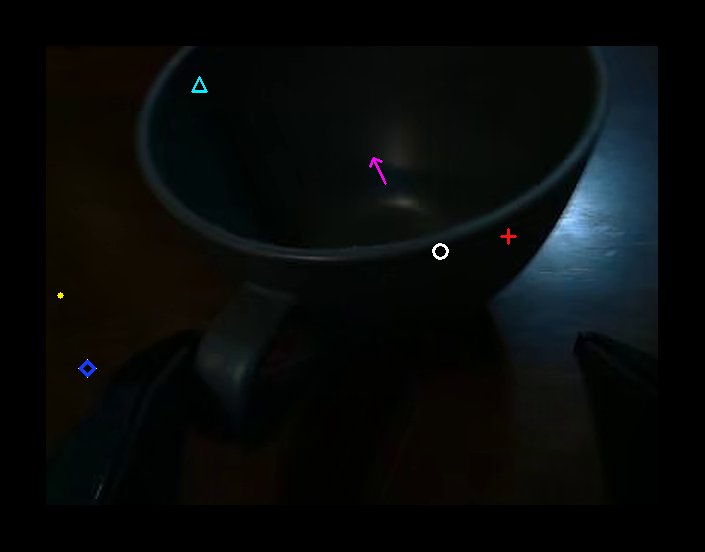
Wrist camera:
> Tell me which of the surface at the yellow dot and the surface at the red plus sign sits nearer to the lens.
The surface at the red plus sign
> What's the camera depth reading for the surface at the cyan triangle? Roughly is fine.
137 mm
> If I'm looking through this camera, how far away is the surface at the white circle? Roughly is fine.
96 mm
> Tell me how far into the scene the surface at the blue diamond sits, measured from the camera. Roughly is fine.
169 mm
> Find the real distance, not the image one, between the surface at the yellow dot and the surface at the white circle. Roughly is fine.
140 mm
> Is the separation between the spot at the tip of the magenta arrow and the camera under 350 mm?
Yep
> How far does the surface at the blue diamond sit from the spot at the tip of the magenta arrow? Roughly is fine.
99 mm
